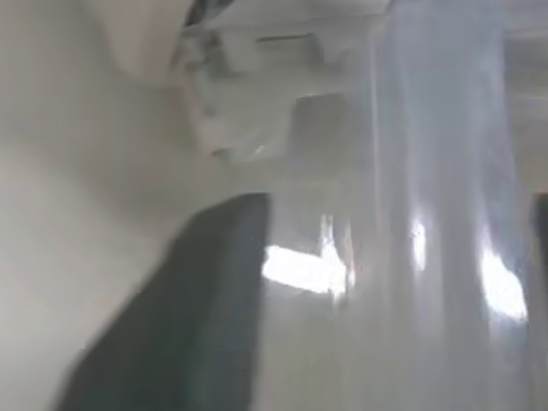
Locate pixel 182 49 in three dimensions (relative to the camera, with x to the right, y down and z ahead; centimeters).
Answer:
(-2.2, -3.9, 17.2)

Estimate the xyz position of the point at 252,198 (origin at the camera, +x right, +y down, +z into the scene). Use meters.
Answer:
(-0.003, -0.001, 0.099)

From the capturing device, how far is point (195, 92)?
172mm

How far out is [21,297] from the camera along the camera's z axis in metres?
0.16

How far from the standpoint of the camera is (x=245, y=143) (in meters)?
0.17

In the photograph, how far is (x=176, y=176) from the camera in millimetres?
169

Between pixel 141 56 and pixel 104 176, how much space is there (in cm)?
3.1

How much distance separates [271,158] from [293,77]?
2.3cm

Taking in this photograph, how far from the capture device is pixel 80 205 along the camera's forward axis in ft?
0.54

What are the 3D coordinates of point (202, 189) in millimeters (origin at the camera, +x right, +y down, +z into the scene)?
(-17, -4, 170)

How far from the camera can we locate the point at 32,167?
0.16 meters

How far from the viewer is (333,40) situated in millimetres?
179

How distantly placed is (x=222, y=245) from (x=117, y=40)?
10.2 centimetres

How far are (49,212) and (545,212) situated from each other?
11.3 centimetres

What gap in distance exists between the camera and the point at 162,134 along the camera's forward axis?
0.559 ft

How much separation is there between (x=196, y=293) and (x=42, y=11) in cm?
11.9

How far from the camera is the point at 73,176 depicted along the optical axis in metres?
0.17
